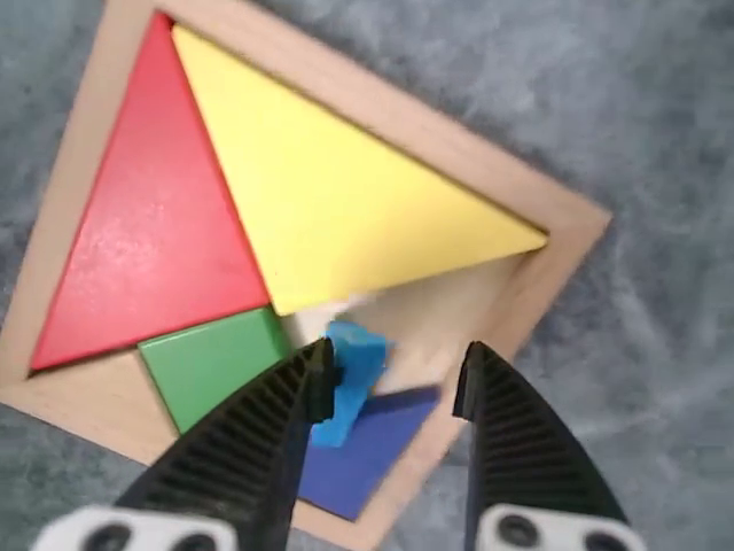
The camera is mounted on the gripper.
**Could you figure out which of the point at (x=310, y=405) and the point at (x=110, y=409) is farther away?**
The point at (x=110, y=409), I'd say.

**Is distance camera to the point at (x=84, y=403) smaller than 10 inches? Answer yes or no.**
Yes

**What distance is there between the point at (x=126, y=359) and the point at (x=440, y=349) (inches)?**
Around 3.5 inches, point to point.

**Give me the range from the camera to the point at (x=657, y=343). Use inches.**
Close to 5.7 inches.

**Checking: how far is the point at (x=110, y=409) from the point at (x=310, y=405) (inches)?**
The distance is about 2.9 inches.

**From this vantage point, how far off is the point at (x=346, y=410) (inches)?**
About 5.5 inches from the camera.

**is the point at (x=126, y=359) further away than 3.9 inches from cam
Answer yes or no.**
Yes

